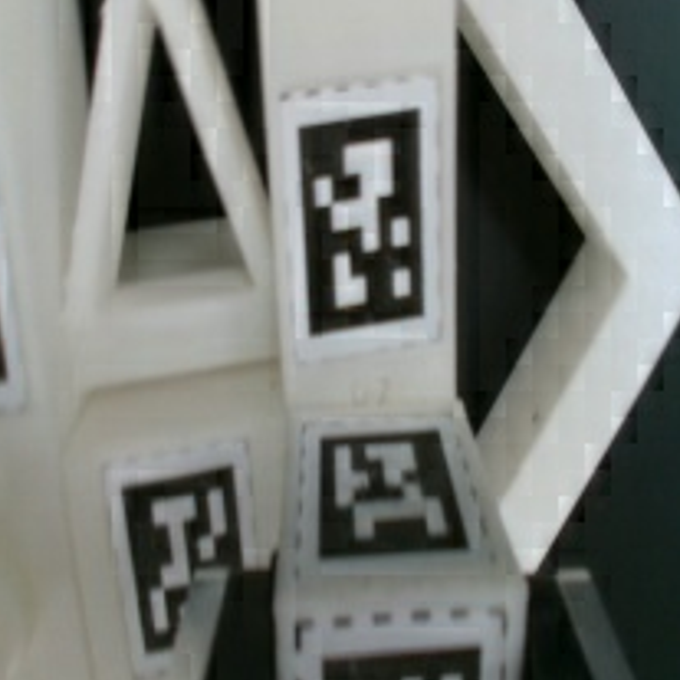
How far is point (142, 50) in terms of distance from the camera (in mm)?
88

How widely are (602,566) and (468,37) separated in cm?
13.5

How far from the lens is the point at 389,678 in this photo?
0.063 metres

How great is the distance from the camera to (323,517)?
0.070 m

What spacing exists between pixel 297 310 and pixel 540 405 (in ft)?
0.375

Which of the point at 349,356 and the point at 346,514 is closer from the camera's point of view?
the point at 346,514

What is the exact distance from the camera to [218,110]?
0.088m

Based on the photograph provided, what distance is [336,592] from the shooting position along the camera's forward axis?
0.202 ft

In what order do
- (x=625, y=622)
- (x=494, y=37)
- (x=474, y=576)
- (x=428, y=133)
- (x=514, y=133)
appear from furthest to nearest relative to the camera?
(x=625, y=622), (x=514, y=133), (x=494, y=37), (x=428, y=133), (x=474, y=576)

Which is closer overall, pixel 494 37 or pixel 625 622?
pixel 494 37

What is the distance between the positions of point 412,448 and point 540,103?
0.322ft

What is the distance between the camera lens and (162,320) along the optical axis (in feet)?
0.317

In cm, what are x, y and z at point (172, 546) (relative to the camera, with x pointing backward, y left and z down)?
(-9.7, 3.1, 2.2)

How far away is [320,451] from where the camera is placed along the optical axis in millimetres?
79

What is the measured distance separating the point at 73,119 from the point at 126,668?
0.060m

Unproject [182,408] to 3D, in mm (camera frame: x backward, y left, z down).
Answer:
(-96, 29, 7)

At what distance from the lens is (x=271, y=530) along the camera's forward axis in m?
0.097

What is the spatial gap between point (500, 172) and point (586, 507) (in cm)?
8.7

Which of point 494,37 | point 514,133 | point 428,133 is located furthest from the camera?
point 514,133

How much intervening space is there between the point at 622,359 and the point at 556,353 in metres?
0.020

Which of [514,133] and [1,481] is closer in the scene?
[1,481]

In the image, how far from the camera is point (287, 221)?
8.6 cm

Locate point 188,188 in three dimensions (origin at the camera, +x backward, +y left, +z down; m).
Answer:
(-0.181, 0.052, -0.029)
